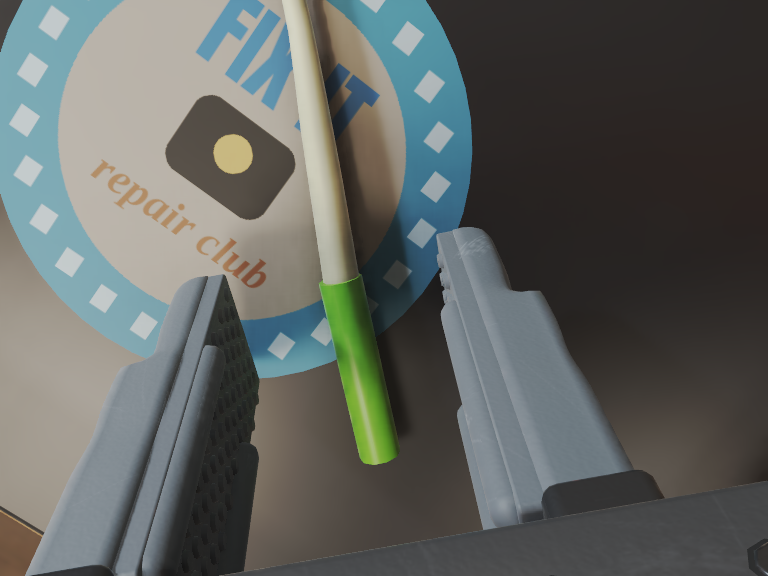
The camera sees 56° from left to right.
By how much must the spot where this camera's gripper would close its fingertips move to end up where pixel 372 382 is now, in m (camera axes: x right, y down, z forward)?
(0.006, 0.016, 0.007)

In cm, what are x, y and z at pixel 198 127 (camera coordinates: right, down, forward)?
(-4.0, -3.5, 15.5)

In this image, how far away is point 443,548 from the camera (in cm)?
6.5

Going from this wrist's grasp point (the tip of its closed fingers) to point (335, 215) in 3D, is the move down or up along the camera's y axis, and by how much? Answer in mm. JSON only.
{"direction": "up", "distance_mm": 20}

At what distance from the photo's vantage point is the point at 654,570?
5.9cm

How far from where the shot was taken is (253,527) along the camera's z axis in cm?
17.9

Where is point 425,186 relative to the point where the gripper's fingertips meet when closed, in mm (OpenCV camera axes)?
(18, -27, 6)

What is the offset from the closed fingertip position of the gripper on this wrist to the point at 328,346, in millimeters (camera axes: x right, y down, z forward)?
(-4, 9, 15)

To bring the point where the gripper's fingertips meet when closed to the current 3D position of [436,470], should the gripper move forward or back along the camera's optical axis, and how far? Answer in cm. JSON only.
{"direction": "forward", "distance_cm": 2.3}

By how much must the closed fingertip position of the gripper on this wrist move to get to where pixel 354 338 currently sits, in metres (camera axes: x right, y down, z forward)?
(0.002, 0.006, 0.004)

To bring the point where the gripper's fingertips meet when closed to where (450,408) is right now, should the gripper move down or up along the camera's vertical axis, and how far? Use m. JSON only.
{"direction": "down", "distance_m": 0.024}

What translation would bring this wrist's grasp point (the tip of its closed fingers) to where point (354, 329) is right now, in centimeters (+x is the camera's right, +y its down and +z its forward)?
(0.2, 0.4, 0.4)

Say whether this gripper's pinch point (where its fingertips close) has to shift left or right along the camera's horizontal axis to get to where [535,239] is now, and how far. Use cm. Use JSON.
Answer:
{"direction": "right", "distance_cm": 4.3}

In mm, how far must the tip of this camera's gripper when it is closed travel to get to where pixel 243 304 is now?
26

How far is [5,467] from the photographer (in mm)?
174

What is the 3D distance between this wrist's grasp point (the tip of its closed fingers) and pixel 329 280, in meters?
0.008

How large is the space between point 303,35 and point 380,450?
0.091 m

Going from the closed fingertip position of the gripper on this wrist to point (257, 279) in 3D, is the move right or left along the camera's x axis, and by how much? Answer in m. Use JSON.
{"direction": "left", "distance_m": 0.020}
